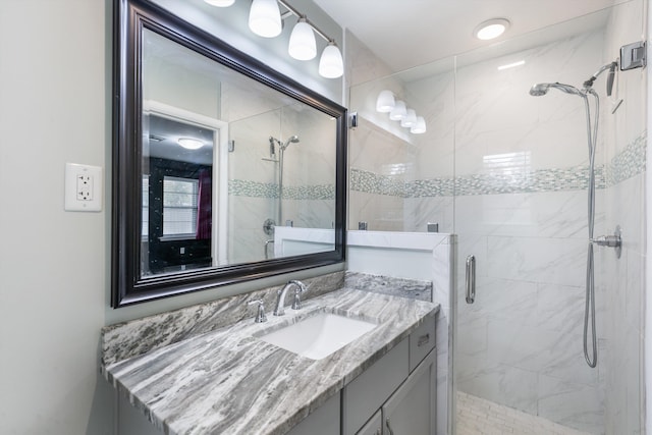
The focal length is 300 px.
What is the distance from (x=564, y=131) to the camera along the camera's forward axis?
1.80 metres

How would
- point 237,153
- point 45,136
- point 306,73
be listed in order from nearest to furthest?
point 45,136 < point 237,153 < point 306,73

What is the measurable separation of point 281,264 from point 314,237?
308 mm

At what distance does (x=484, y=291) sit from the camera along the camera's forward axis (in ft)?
6.77

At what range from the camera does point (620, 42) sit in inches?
53.5

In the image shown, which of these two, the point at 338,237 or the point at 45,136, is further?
the point at 338,237

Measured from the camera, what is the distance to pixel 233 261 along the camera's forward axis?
1.20 meters

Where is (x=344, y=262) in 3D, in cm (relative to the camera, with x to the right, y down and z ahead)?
(11, 27, 181)

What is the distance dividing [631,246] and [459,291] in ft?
3.33

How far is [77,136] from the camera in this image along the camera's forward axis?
79 centimetres

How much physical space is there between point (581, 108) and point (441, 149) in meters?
0.79

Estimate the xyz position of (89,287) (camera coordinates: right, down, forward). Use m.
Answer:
(-0.64, 0.19, 0.81)

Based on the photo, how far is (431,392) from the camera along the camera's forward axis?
140 centimetres

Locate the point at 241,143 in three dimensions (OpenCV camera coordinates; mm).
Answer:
(-350, -310, 1249)

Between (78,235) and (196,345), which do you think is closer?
(78,235)

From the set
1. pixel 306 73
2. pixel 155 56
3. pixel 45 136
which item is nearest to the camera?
pixel 45 136

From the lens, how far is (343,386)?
2.59 ft

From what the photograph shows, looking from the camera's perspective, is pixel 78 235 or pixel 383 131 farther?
pixel 383 131

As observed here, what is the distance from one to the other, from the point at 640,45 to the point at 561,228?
103 centimetres

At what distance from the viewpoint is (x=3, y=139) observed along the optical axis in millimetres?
682

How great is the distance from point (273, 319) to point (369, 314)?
41cm

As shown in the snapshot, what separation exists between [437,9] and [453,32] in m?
0.27

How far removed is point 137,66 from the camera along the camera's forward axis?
87cm
